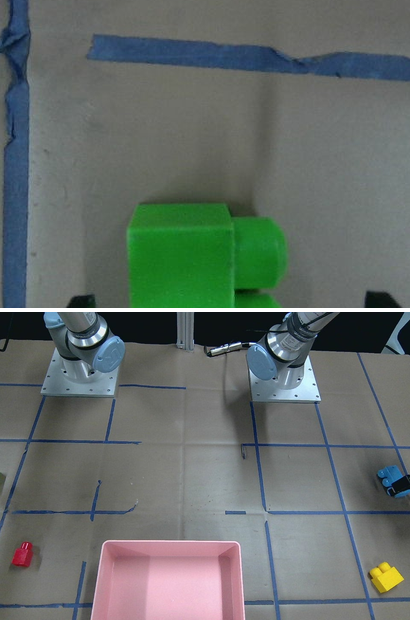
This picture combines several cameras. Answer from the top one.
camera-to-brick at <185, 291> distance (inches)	6.2
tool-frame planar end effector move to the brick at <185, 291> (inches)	left: 0.6, up: 0.2
